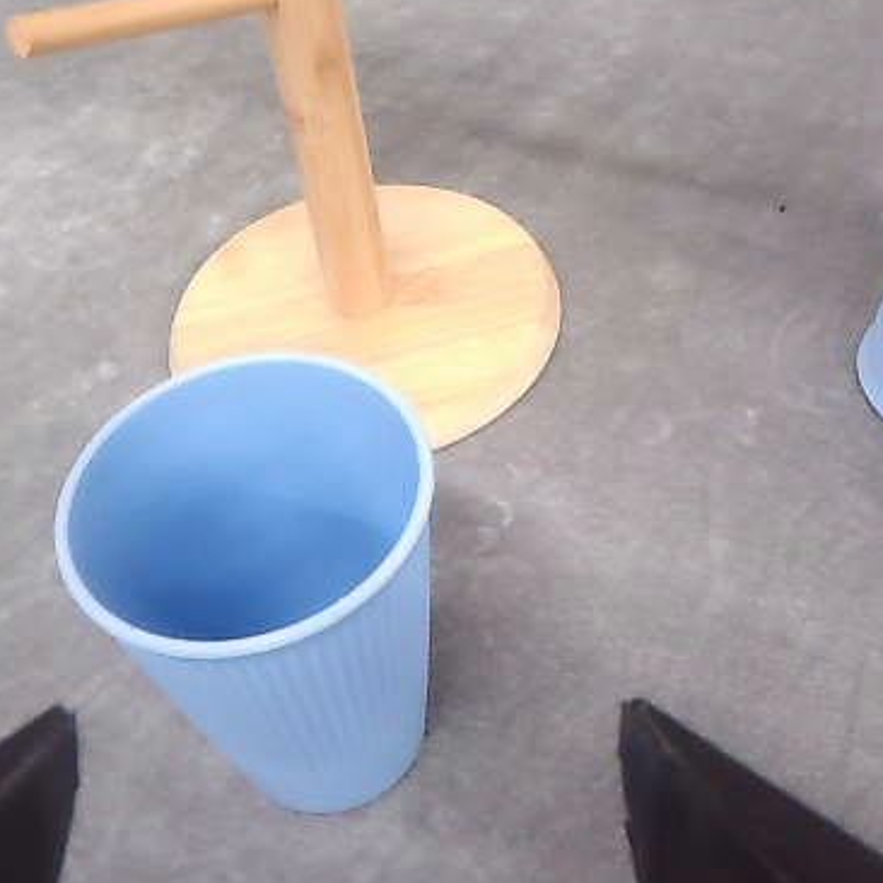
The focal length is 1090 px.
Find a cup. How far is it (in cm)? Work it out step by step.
Pixel: (244, 512)
Edges: (237, 764), (248, 358)
Size in pixels = sqrt((248 - 237)^2 + (764 - 358)^2) = 406 px
Actual size: about 9.9 cm
Distance from the camera = focal length * actual size / size in pixels = 1090 * 9.9 / 406 = 26.6 cm
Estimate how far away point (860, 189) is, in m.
0.429
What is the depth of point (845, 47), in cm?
49.2
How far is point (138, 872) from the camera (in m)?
0.297
